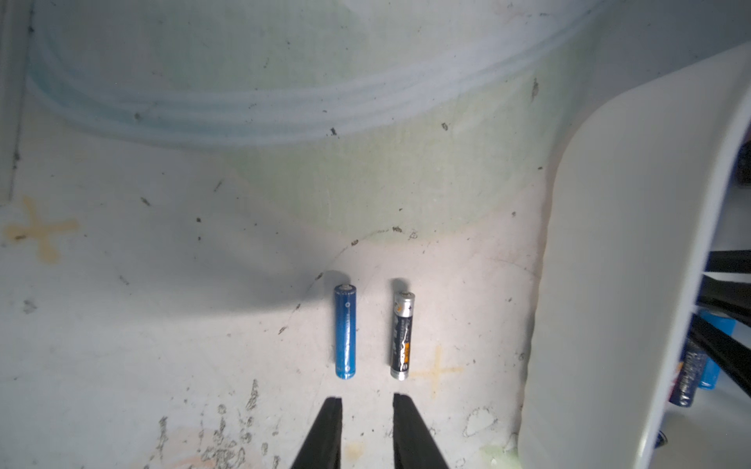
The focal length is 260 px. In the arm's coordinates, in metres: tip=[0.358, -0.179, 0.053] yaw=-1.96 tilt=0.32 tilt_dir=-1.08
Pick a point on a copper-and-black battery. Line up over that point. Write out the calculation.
Copper-and-black battery: at (405, 297)
Where the gripper would land: (354, 343)
Offset right in the image ≈ 0.025 m
Offset up in the image ≈ 0.021 m
Image right, in the arm's axes = (cos(yaw), sin(yaw)) = (cos(-1.96), sin(-1.96)) = (-0.379, -0.925)
Image up, in the arm's axes = (-sin(yaw), cos(yaw)) = (0.925, -0.379)
Move = offset right × image right + offset up × image up = 0.025 × (-0.379, -0.925) + 0.021 × (0.925, -0.379) = (0.010, -0.031) m
Target = tip + move = (0.358, -0.179) + (0.010, -0.031) = (0.368, -0.210) m
Distance to move = √(0.010² + (-0.031)²) = 0.033 m
Lined up before the move (within 0.02 m)? 0.033 ≥ 0.02, so no
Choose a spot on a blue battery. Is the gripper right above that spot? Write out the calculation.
Blue battery: at (345, 292)
Where the gripper would land: (354, 343)
Offset right in the image ≈ -0.004 m
Offset up in the image ≈ 0.025 m
Image right, in the arm's axes = (cos(yaw), sin(yaw)) = (cos(-1.96), sin(-1.96)) = (-0.379, -0.925)
Image up, in the arm's axes = (-sin(yaw), cos(yaw)) = (0.925, -0.379)
Move = offset right × image right + offset up × image up = -0.004 × (-0.379, -0.925) + 0.025 × (0.925, -0.379) = (0.025, -0.006) m
Target = tip + move = (0.358, -0.179) + (0.025, -0.006) = (0.383, -0.185) m
Distance to move = √(0.025² + (-0.006)²) = 0.026 m
Lined up (within 0.02 m)? 0.026 ≥ 0.02, so no
